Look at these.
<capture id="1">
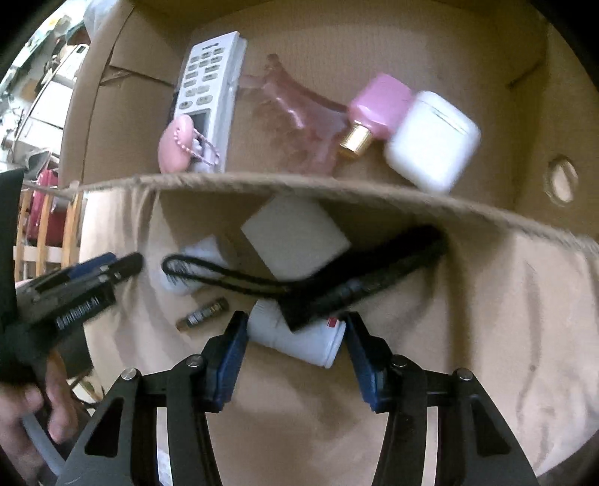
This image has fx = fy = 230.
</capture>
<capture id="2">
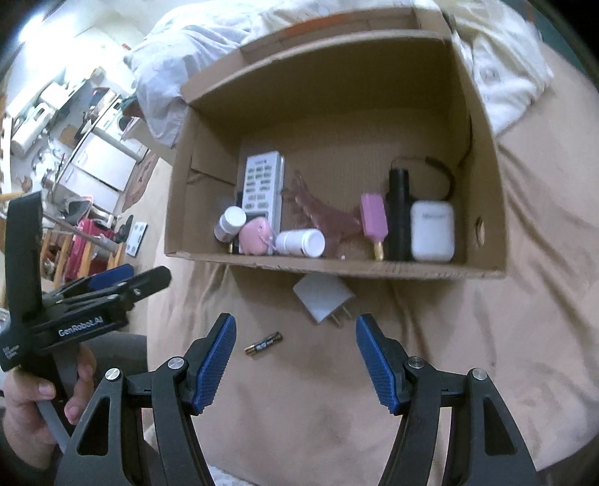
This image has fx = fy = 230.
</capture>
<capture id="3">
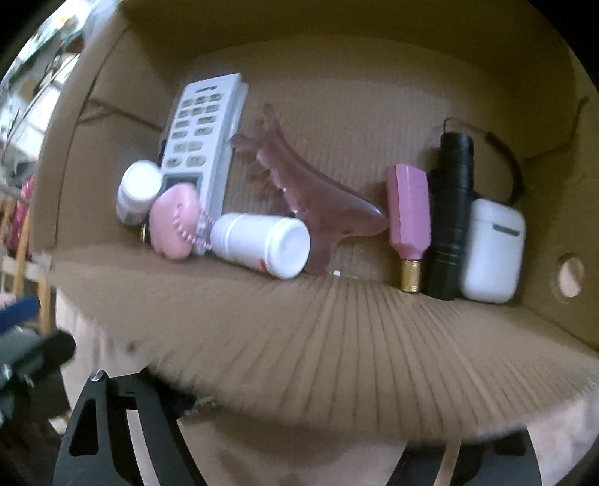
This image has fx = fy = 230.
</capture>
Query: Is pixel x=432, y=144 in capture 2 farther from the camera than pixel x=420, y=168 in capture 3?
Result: Yes.
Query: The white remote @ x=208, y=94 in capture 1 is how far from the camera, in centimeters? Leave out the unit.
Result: 12.0
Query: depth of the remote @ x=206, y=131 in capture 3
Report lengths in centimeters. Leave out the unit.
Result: 10.3
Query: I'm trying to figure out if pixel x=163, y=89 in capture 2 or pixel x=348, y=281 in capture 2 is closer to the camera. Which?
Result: pixel x=348, y=281 in capture 2
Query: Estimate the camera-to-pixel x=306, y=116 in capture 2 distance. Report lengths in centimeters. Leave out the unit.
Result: 24.5
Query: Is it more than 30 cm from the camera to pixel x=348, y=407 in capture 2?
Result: No.
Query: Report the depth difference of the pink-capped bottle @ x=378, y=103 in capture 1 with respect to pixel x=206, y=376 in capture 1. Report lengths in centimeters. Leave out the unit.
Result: 2.1
